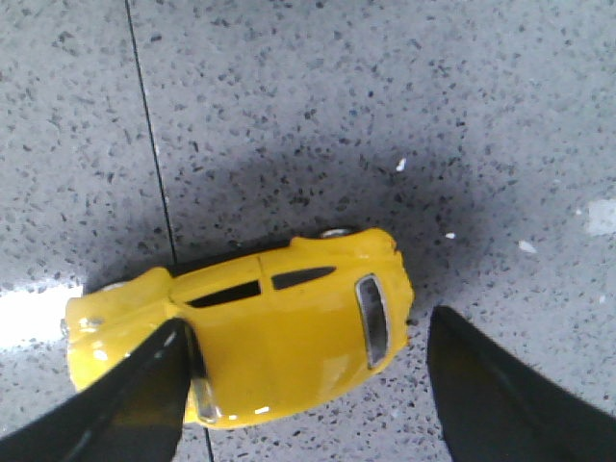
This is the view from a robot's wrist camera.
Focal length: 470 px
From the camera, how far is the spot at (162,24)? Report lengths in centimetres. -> around 14.2 cm
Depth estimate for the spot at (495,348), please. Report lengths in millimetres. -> around 92 mm
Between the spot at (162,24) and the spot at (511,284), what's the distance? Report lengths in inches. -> around 5.8 in
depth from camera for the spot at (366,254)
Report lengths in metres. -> around 0.130 m
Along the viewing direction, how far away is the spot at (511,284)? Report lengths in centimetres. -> around 17.6 cm
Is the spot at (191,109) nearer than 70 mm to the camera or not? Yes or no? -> no
